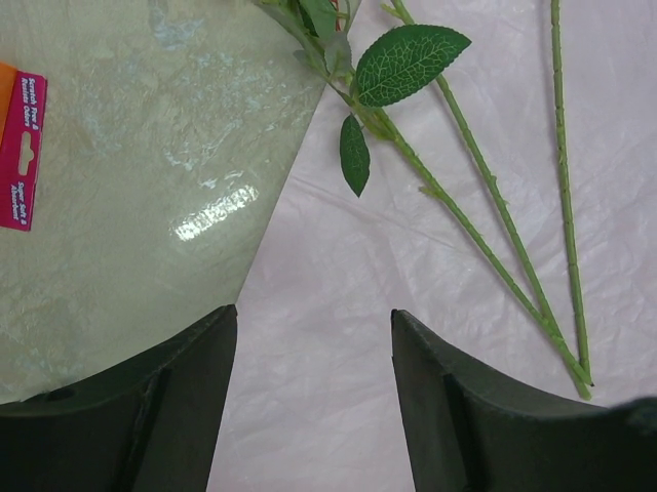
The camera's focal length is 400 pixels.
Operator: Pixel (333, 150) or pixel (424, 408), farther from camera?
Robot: Pixel (333, 150) is the farther one.
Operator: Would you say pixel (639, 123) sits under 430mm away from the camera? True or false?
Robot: True.
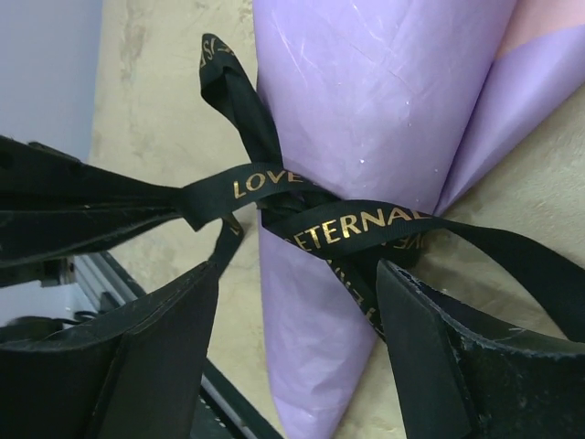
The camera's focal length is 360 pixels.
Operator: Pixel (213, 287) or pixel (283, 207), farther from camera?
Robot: Pixel (283, 207) is the farther one.
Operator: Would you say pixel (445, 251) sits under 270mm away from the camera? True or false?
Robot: True.
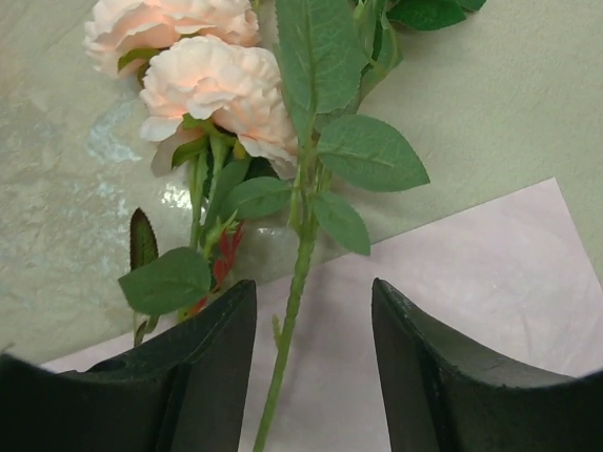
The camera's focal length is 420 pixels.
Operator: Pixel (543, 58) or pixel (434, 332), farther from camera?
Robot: Pixel (543, 58) is the farther one.
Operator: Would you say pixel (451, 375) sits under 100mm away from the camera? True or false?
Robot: True.
